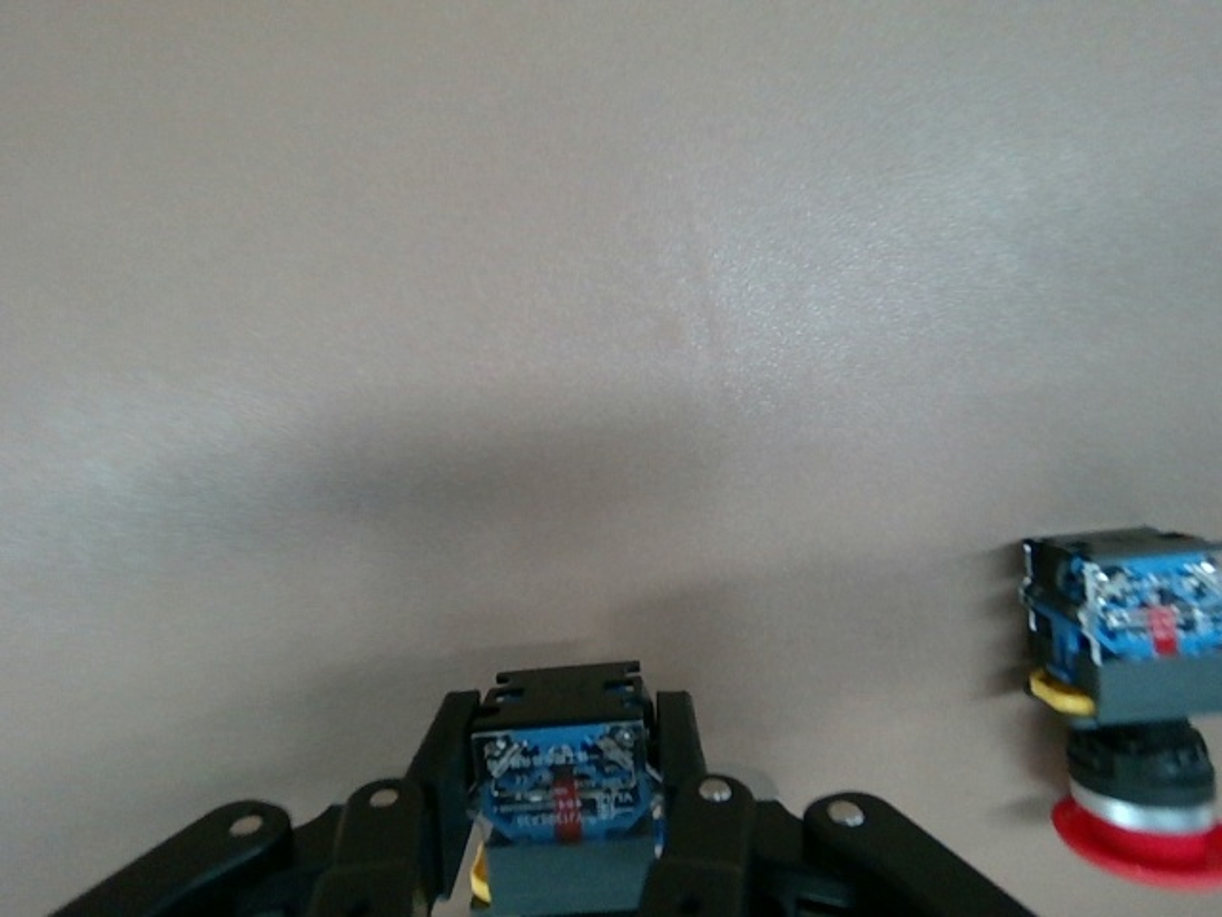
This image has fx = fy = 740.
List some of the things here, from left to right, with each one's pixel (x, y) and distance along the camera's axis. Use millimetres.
1. blue circuit board module: [560, 755], 137 mm
2. blue circuit board module: [1125, 625], 164 mm

